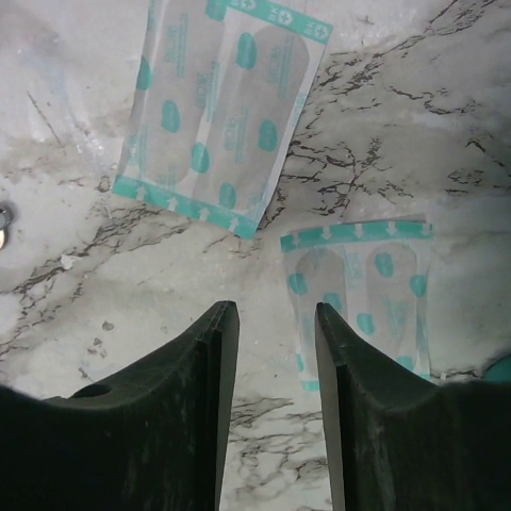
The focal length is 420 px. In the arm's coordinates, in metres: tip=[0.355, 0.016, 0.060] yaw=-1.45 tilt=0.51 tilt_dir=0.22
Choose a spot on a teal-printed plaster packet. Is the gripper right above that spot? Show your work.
Teal-printed plaster packet: at (229, 66)
Going straight down, the gripper lands at: (283, 267)
Offset right in the image ~ -0.018 m
Offset up in the image ~ 0.084 m
Image right, in the arm's axes = (cos(yaw), sin(yaw)) = (cos(-1.45), sin(-1.45)) = (0.121, -0.993)
Image up, in the arm's axes = (-sin(yaw), cos(yaw)) = (0.993, 0.121)
Move = offset right * image right + offset up * image up = -0.018 * (0.121, -0.993) + 0.084 * (0.993, 0.121) = (0.081, 0.028) m
Target = tip + move = (0.355, 0.016) + (0.081, 0.028) = (0.436, 0.044) m
Length of the move = sqrt(0.081**2 + 0.028**2) = 0.086 m
Lined up (within 0.02 m)? 0.086 >= 0.02, so no
